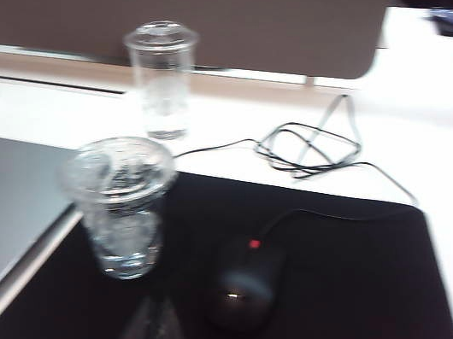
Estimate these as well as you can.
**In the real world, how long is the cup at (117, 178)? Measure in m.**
0.12 m

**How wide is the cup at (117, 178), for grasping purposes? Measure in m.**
0.08 m

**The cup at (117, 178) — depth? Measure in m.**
0.30 m

